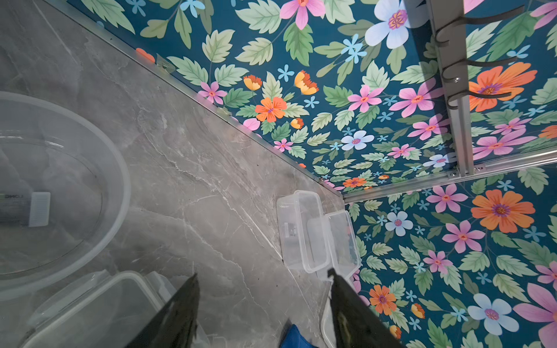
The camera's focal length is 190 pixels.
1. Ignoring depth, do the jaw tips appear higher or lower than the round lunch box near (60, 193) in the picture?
Lower
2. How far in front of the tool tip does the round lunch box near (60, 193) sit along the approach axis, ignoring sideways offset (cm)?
13.3 cm
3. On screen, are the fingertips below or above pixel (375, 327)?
Above
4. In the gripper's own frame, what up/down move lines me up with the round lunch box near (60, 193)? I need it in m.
Down: 0.032 m
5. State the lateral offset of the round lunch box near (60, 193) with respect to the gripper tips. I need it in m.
Left: 0.246 m
